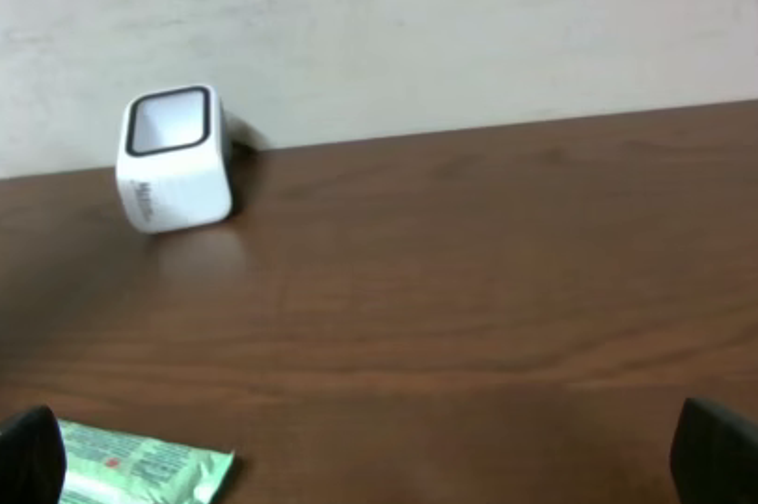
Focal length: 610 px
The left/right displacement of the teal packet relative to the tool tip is 3.8 inches to the left.
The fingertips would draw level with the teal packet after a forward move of 4.9 inches.
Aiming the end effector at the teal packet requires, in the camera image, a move down.
